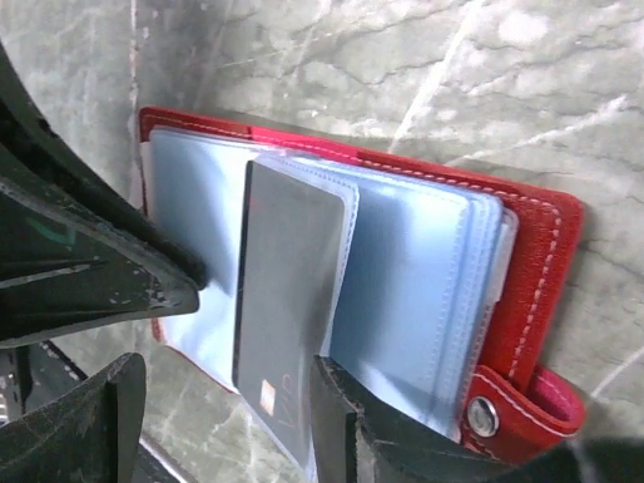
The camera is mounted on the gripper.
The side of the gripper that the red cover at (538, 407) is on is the right.
